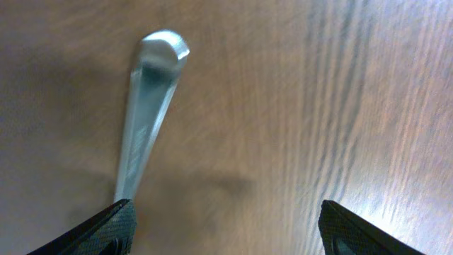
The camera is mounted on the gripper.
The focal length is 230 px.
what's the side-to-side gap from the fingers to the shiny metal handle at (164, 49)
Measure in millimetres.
27 left
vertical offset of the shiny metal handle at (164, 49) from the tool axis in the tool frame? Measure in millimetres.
60 up
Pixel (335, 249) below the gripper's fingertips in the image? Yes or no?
Yes
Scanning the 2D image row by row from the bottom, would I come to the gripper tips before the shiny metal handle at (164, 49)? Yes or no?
Yes
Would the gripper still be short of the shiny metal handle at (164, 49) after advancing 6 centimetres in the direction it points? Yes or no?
No
